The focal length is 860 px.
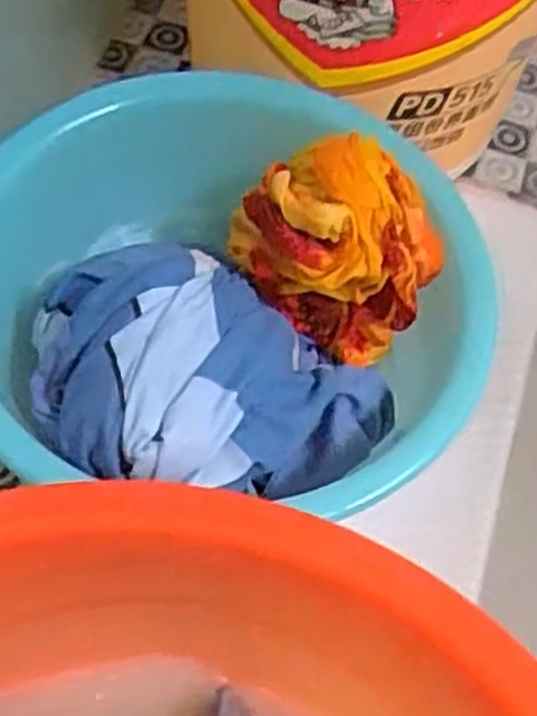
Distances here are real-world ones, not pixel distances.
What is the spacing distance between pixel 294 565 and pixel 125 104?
1.052 feet

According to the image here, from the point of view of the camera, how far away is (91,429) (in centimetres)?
44.4

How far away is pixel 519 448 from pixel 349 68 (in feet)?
1.207

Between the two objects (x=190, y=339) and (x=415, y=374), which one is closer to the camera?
(x=190, y=339)

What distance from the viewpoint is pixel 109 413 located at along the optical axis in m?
0.441

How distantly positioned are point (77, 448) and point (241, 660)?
0.464 ft

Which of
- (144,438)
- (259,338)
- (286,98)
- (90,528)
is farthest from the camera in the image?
(286,98)

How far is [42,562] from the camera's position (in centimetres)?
38.5

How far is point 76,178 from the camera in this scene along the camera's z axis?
1.898 ft

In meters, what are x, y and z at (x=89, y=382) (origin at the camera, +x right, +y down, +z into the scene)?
(-0.093, 0.014, 0.450)

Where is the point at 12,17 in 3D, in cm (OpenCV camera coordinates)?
(-22.7, -29.8, 80.8)

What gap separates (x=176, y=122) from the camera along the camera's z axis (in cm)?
57.5

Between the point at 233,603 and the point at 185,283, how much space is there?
171 mm

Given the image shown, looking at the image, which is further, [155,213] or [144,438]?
[155,213]

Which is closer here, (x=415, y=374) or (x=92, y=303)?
(x=92, y=303)

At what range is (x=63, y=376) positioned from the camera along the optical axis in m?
0.463

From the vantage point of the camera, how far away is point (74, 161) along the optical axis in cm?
57.1

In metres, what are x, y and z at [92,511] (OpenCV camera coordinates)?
(-0.078, 0.068, 0.377)

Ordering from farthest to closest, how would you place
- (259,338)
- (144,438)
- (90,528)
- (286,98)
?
(286,98)
(259,338)
(144,438)
(90,528)

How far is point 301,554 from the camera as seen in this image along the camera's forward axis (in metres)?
0.380

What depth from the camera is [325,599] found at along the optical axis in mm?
390

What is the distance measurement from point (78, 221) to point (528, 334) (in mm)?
331

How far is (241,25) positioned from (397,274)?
1.367 ft
